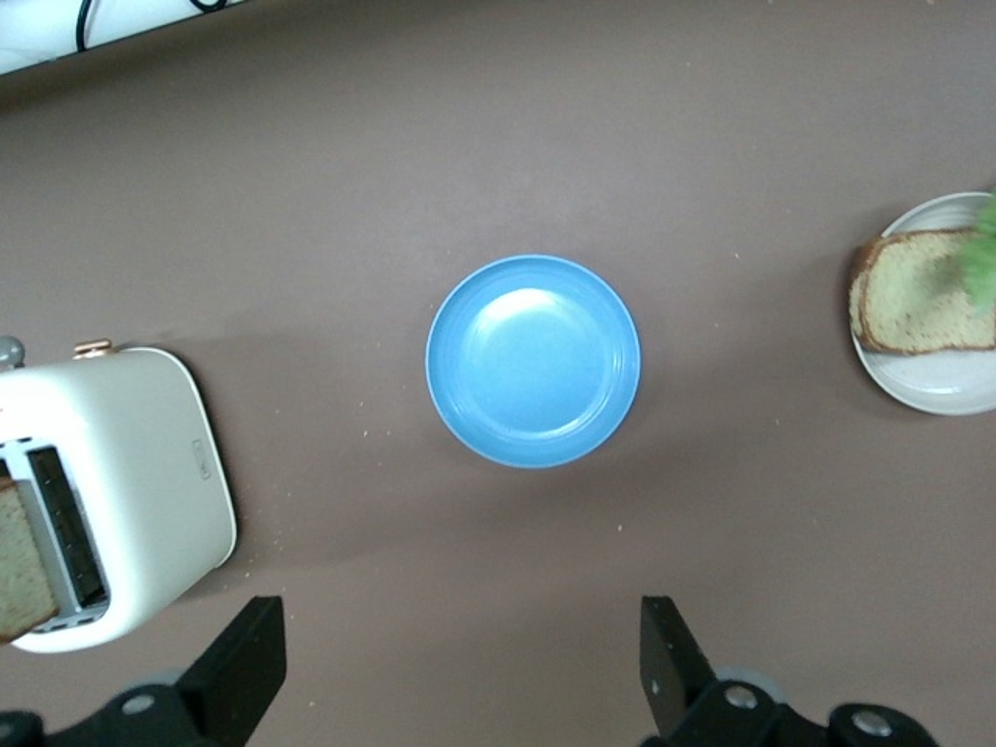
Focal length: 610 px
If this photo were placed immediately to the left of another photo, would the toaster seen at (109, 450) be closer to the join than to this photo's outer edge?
no

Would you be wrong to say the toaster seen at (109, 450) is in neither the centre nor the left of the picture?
yes

